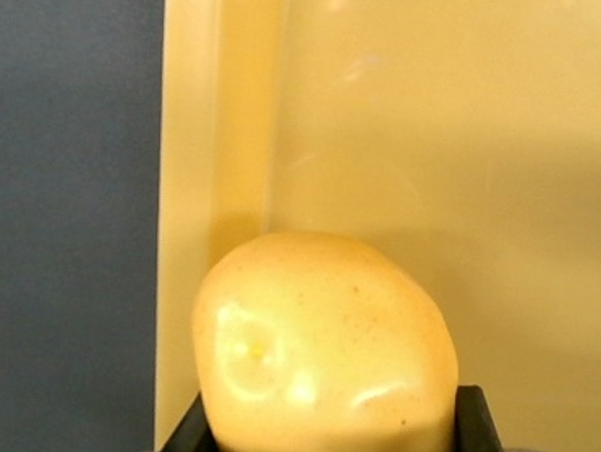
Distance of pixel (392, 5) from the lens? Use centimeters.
about 17.2 centimeters
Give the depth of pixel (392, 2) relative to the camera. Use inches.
about 6.8 inches
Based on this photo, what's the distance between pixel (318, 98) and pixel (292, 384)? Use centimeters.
about 8.8 centimeters
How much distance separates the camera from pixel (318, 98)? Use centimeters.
about 18.2 centimeters
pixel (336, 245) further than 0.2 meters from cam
no
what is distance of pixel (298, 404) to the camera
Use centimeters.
about 12.8 centimeters
